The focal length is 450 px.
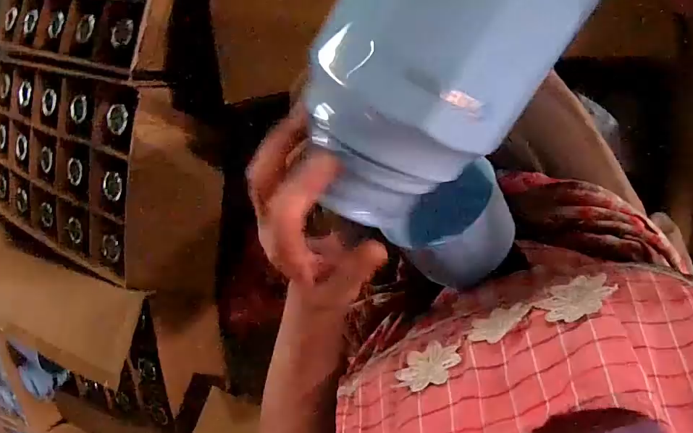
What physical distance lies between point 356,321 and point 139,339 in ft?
1.953

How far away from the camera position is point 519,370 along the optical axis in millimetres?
213

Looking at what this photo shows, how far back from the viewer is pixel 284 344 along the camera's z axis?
1.121 ft

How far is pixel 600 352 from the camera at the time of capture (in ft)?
0.603

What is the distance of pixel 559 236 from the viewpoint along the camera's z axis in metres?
0.340

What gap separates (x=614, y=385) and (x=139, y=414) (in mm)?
981

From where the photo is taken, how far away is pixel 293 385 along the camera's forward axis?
0.336m

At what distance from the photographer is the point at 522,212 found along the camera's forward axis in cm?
35.1

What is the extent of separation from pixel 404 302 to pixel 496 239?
0.110m

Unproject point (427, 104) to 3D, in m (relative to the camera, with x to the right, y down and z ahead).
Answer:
(0.038, -0.055, 0.212)

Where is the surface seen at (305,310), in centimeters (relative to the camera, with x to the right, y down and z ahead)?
(-3.1, 6.7, 32.0)

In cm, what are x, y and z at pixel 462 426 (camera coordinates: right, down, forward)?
(5.4, 10.5, 20.1)

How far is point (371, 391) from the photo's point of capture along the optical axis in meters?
0.267

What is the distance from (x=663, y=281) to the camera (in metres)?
0.216

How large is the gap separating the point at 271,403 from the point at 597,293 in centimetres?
26.7

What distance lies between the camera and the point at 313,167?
0.254 meters
